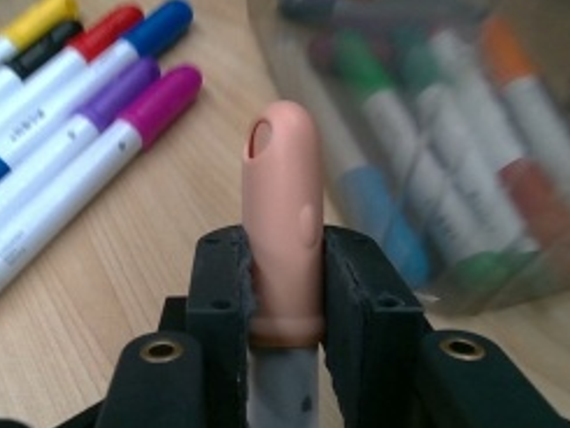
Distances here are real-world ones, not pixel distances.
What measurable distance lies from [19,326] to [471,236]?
0.142 metres

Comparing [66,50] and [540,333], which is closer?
[540,333]

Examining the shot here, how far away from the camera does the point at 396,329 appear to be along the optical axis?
75 mm

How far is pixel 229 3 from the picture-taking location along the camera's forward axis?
0.917 ft

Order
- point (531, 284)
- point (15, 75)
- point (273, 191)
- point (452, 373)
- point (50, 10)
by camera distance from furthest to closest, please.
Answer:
point (50, 10) → point (15, 75) → point (531, 284) → point (273, 191) → point (452, 373)

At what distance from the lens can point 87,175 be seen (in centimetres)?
18.2

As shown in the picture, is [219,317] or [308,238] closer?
[219,317]

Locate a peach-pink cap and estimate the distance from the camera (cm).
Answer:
(282, 217), 9.8 cm

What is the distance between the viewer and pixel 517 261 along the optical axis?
5.55 inches

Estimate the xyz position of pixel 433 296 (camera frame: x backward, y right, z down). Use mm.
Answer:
(-168, 48, 27)

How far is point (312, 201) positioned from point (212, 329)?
3.8cm

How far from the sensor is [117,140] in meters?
0.193

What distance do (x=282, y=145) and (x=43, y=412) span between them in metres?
0.112

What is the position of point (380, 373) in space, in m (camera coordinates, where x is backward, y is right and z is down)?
(-0.077, 0.014, 0.024)

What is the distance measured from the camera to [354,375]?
0.079 metres

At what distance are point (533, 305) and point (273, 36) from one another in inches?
6.00

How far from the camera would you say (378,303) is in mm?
77

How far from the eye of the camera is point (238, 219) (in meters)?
0.193
